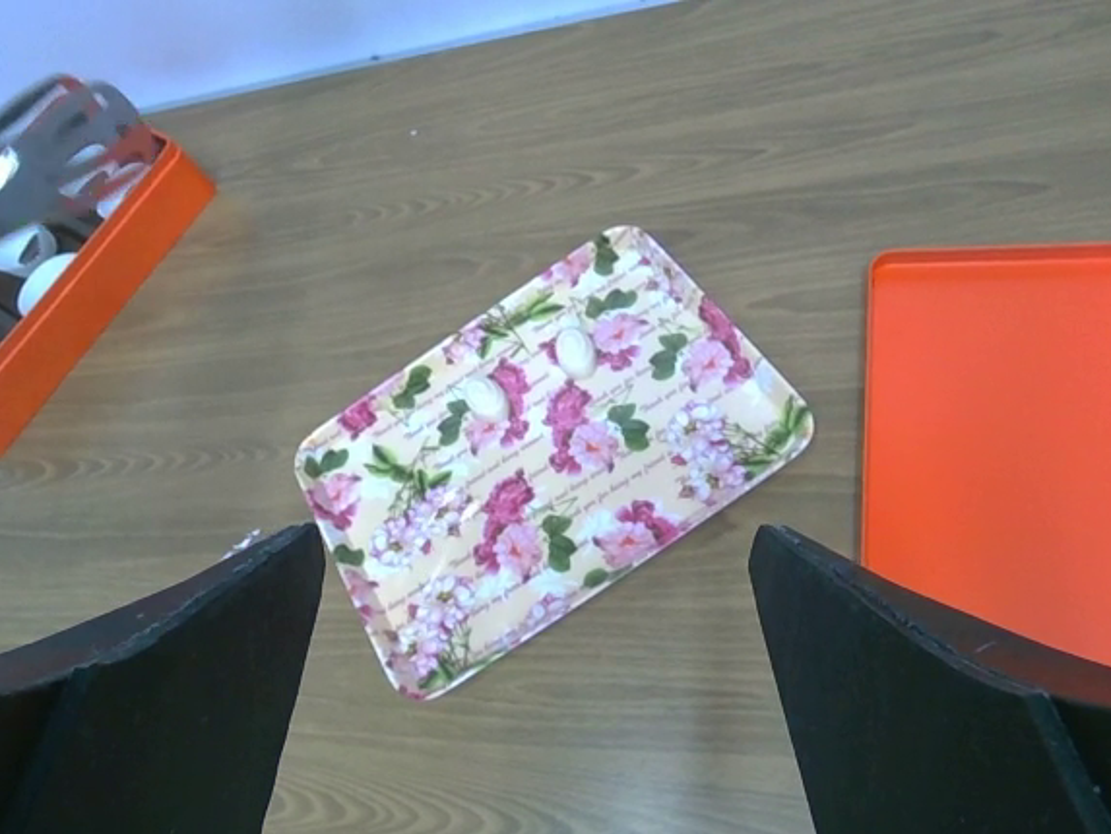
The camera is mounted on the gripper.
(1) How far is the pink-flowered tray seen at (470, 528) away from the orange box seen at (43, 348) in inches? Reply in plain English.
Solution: It comes to 16.9 inches.
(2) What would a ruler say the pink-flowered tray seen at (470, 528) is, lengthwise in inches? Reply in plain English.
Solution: Around 11.7 inches, longest side.
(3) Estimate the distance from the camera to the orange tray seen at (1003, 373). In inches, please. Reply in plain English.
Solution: The orange tray seen at (1003, 373) sits about 16.9 inches away.
